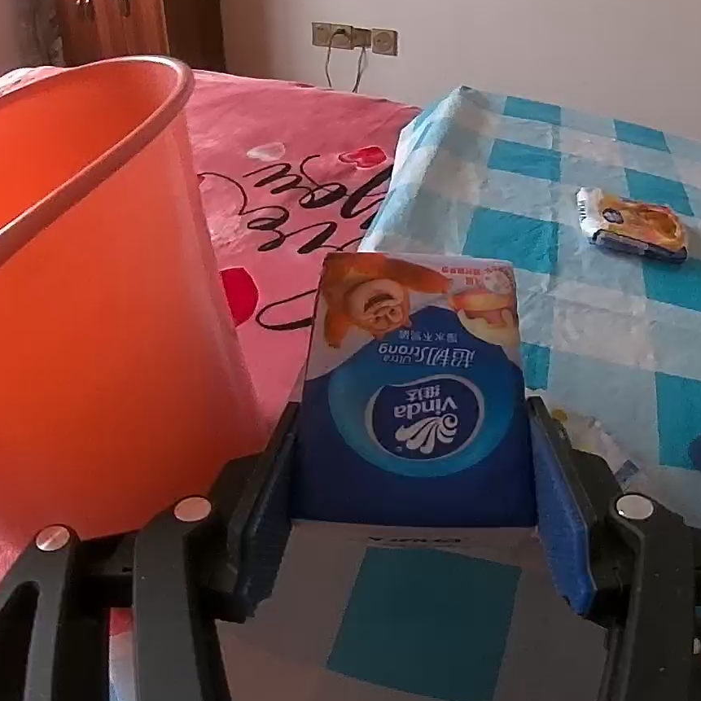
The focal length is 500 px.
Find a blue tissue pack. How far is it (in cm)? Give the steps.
Position in the image: (414, 431)
Edges: (302, 386), (524, 393)
Size in pixels = sqrt((524 - 302)^2 + (393 - 386)^2) = 222 px
Physical size ≈ 5.0 cm
Depth = focal length * physical size / size in pixels = 500 * 5.0 / 222 = 11.3 cm
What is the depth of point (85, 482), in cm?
13.0
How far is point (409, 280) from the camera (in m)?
0.13
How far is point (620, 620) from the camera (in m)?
0.06
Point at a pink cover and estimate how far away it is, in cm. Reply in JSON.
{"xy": [306, 171], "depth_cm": 56.1}
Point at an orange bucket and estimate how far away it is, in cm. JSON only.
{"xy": [12, 310], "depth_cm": 8.8}
